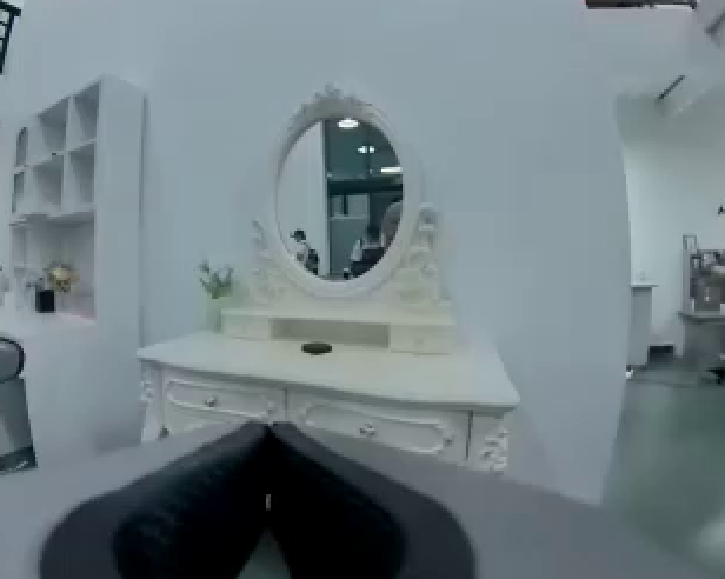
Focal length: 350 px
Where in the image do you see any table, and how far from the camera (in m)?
(328,365), 0.924m
